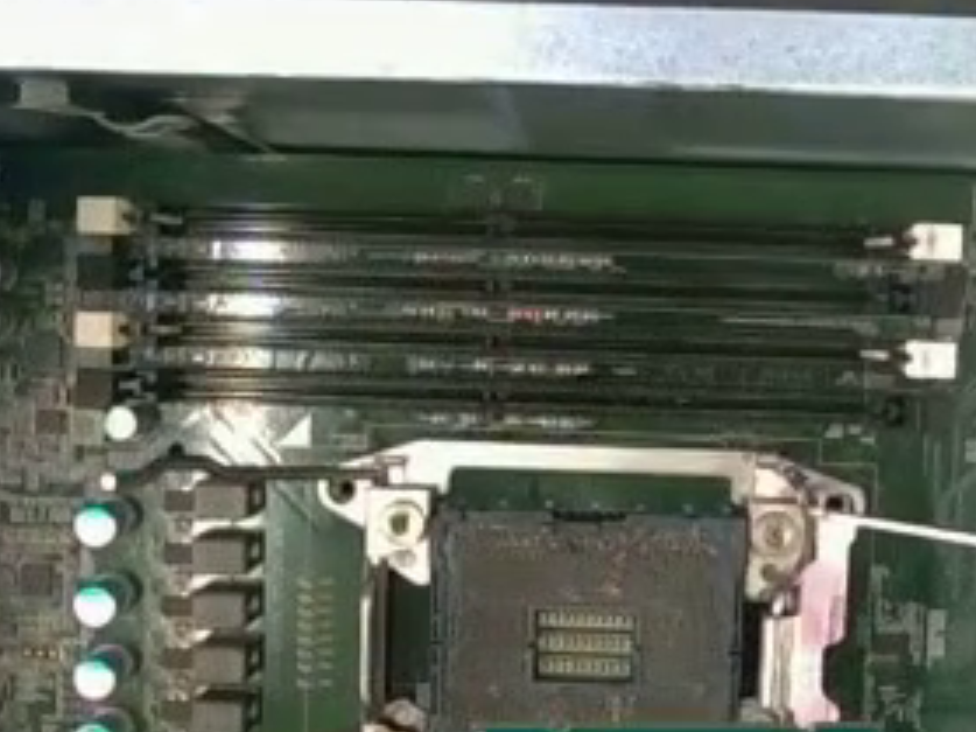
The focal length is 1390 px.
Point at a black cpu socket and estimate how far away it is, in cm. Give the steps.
Pixel: (596, 632)
Opposite edges: (435, 635), (739, 635)
Size in the image = 739 - 435 = 304 px
True size ≈ 5.8 cm
Depth = focal length × true size / size in the image = 1390 × 5.8 / 304 = 26.5 cm
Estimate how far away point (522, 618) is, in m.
0.263
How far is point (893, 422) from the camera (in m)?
0.253
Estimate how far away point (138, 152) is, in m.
0.260
